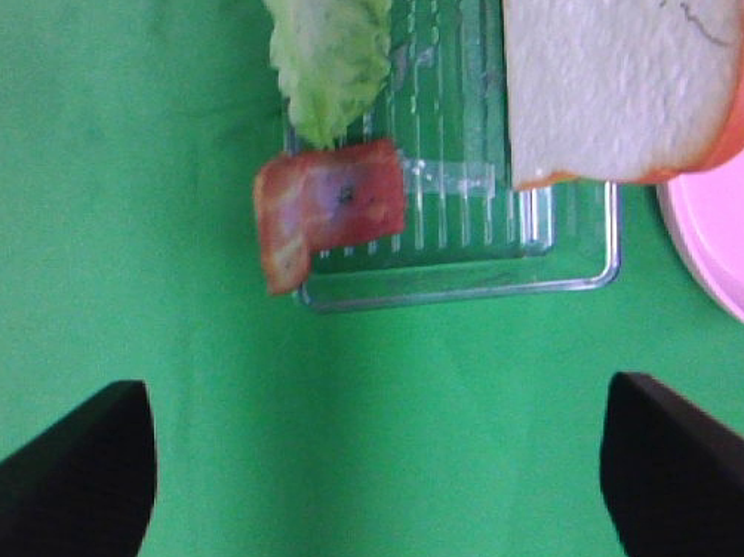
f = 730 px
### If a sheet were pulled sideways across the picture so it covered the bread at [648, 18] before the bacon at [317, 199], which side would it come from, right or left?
right

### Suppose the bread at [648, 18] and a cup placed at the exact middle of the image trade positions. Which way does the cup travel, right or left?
right

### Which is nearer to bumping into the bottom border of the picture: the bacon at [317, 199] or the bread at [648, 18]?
the bacon

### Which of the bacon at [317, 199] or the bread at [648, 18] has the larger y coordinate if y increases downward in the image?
the bacon

